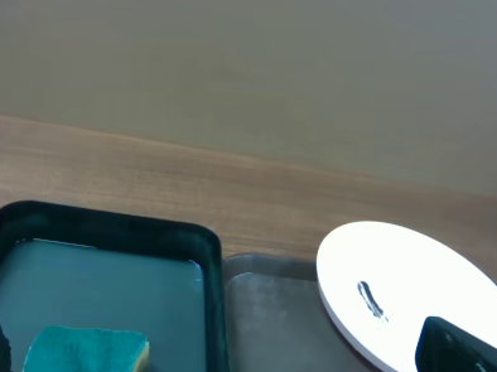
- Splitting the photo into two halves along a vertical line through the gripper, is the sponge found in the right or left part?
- Left
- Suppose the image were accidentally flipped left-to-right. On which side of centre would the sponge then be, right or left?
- Right
